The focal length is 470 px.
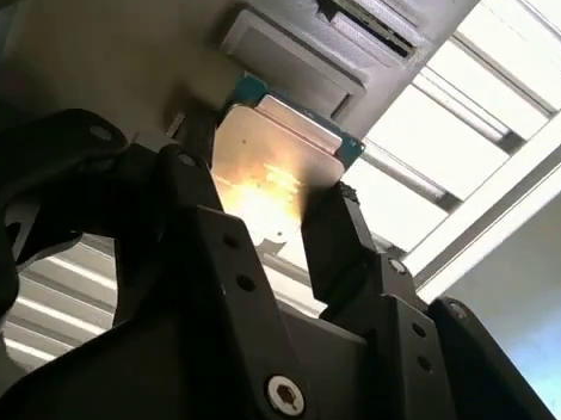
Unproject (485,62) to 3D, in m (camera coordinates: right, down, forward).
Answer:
(0.086, -0.062, 0.200)

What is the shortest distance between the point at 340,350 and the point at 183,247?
0.034m

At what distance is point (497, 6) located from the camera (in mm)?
187

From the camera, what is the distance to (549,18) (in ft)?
0.626

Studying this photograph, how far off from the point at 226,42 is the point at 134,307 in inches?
4.41

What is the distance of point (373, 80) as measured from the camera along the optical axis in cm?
19.2

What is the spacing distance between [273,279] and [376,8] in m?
0.154

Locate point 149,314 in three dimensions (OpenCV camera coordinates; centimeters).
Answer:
(-2.1, 1.7, 7.7)

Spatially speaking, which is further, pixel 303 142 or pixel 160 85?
pixel 160 85

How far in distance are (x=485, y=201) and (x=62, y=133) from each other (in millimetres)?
207

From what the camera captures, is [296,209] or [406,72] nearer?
[296,209]

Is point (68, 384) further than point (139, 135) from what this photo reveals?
No

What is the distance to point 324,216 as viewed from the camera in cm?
14.9

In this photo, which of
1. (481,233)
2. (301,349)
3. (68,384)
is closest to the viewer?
(68,384)

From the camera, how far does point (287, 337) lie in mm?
74

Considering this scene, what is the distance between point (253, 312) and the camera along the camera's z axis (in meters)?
0.074

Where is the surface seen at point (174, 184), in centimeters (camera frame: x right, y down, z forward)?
(-2.4, -0.6, 10.4)

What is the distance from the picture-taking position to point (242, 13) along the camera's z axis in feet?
0.543

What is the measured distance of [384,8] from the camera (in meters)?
0.159

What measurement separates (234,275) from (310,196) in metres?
0.075

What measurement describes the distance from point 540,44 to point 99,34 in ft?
0.586

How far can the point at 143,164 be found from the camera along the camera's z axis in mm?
114

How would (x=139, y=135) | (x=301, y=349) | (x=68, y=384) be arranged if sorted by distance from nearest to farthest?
(x=68, y=384), (x=301, y=349), (x=139, y=135)
